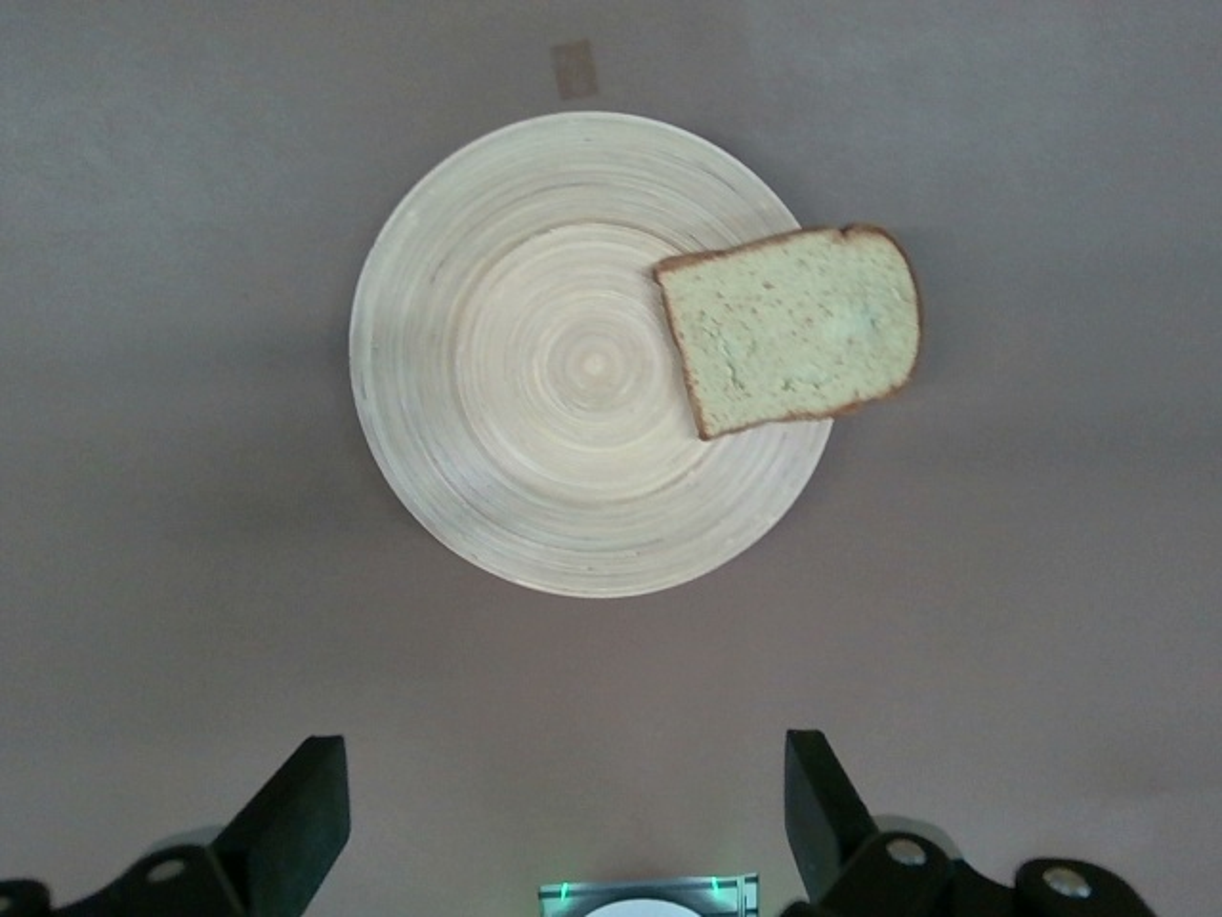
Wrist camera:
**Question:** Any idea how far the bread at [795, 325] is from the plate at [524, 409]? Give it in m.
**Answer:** 0.183 m

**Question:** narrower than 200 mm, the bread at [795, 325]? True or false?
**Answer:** true

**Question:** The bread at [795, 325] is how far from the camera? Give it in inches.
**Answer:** 16.9 in

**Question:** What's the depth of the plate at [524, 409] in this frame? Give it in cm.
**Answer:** 49.3 cm

